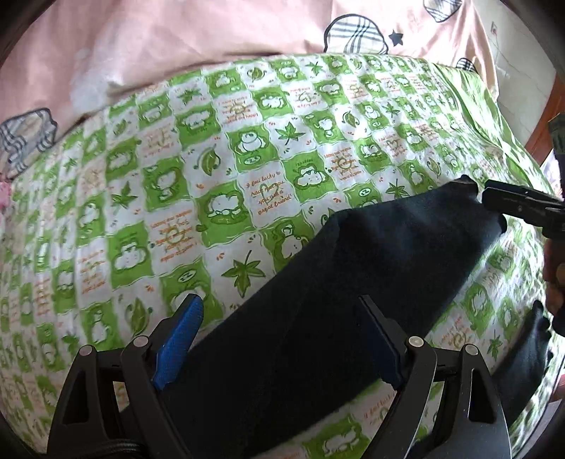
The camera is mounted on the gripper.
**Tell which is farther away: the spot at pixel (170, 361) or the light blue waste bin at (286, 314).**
no light blue waste bin visible

**How far does the checked bedspread at (211, 141) lie from the point of view of this shot, in cm?**
17.2

**Can you see the dark pants?**
yes

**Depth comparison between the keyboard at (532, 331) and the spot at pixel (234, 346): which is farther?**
no keyboard in this image

**From the camera, how far is the spot at pixel (295, 289), in cm?**
12.0

